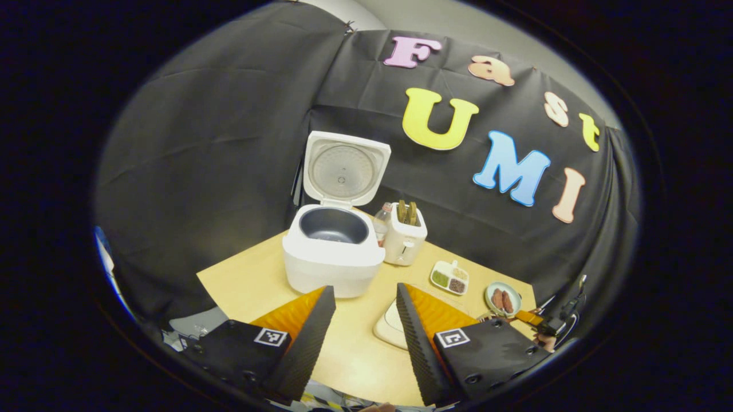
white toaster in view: yes
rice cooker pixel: <334, 252>
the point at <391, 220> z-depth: 65.0 cm
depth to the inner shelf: inner shelf not visible
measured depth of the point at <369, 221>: 61.9 cm
